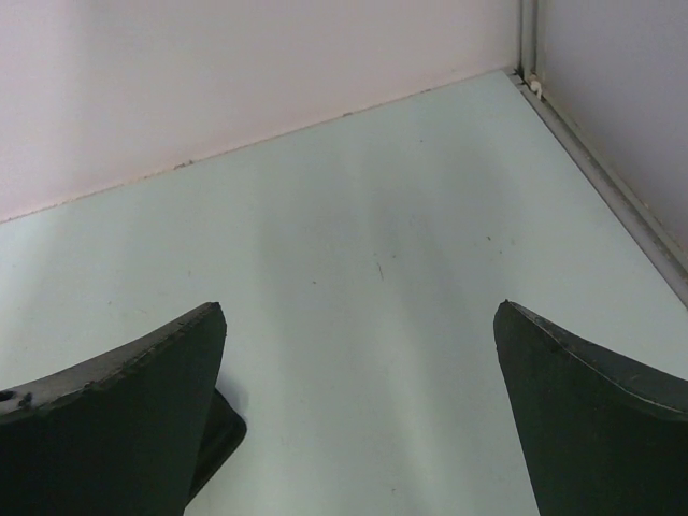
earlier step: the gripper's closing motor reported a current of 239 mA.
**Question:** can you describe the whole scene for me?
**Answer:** a plain, pale surface with a few small specks and marks fills most of the view, meeting a pinkish-white wall at the back and a greyish panel on the right. two dark gripper fingers come in from the bottom left and bottom right, and a small dark corner of something shows beside the left one.

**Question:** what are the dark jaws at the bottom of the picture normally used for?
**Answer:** they're normally used for gripping and holding things.

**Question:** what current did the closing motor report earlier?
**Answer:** the closing motor reported 239 mA.

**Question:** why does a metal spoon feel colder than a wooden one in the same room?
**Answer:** metal conducts heat away from your hand faster than wood does, so it feels colder.

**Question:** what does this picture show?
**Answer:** it shows a mostly bare, pale surface with two dark gripper fingers poking in from the lower corners.

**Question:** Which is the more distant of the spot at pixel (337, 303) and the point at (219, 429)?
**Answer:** spot at pixel (337, 303)

